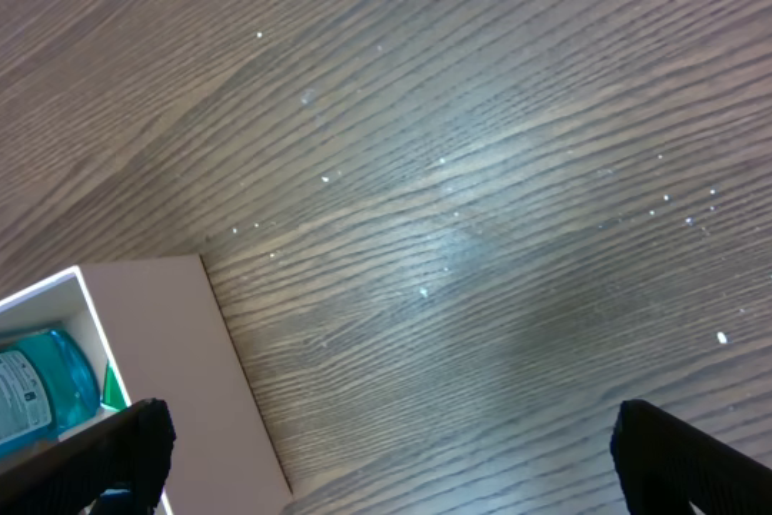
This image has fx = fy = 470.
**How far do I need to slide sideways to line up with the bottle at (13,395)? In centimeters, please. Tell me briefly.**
24.8 cm left.

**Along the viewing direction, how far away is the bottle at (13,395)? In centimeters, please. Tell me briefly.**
Its depth is about 30.4 cm.

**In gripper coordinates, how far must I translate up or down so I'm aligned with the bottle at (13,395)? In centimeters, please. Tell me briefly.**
Move 13.9 cm down.

